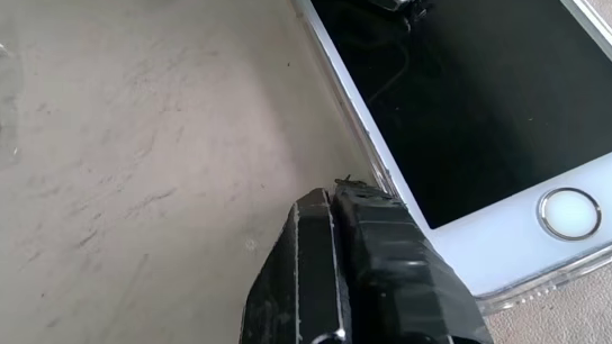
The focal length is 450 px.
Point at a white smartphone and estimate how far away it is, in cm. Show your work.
Pixel: (500, 108)
Opposite edges: (359, 135), (602, 20)
Size in the image = √((602 - 359)² + (135 - 20)²) = 269 px
Actual size ≈ 5.8 cm
Distance = focal length × actual size / size in the image = 450 × 5.8 / 269 = 9.7 cm
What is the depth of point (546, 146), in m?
0.087
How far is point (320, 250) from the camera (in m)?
0.070
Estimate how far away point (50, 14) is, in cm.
14.3
